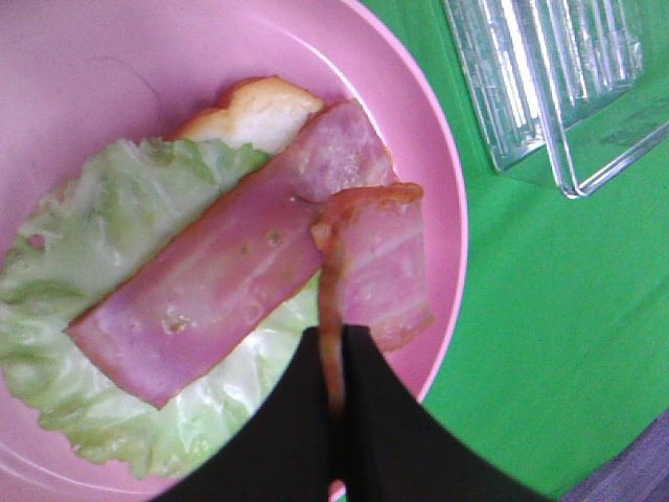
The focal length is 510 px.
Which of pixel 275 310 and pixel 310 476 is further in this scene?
pixel 275 310

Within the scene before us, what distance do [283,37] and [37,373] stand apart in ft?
0.444

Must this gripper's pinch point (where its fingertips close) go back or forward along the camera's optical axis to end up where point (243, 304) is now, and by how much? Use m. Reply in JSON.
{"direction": "forward", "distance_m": 0.052}

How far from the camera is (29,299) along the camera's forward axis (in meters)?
0.146

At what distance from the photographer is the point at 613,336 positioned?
33.5 cm

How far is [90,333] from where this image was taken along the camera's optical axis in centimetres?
15.2

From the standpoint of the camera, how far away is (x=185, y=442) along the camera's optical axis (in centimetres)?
17.5

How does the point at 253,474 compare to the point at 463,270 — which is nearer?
the point at 253,474

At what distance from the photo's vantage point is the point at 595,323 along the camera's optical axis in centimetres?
32.4

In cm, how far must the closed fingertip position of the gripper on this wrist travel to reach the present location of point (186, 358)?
6.7

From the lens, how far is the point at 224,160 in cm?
16.9

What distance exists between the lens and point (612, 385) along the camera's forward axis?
343 millimetres

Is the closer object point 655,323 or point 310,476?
point 310,476

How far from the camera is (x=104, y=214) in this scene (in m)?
0.151

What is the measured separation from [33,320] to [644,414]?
0.390 meters

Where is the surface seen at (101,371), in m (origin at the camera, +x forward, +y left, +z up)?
(0.158, 0.070, -0.044)

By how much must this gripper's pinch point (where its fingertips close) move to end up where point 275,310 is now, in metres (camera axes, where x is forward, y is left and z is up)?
(0.061, 0.020, 0.003)

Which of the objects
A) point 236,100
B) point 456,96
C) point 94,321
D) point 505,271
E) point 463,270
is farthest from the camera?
point 505,271

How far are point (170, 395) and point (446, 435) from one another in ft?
0.389

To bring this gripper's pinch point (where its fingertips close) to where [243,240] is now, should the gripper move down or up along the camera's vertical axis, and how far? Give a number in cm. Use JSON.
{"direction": "up", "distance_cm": 2.8}

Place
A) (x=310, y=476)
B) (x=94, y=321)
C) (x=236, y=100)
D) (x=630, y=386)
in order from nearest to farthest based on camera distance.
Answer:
1. (x=310, y=476)
2. (x=94, y=321)
3. (x=236, y=100)
4. (x=630, y=386)

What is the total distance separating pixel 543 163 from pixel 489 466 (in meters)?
0.191

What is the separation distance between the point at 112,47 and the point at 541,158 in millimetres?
180

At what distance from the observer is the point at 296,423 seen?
0.256 feet

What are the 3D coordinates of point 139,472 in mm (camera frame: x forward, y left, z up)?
(170, 63, -80)

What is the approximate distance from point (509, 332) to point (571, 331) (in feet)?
0.172

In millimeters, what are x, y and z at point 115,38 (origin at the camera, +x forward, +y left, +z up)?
(166, 69, 61)
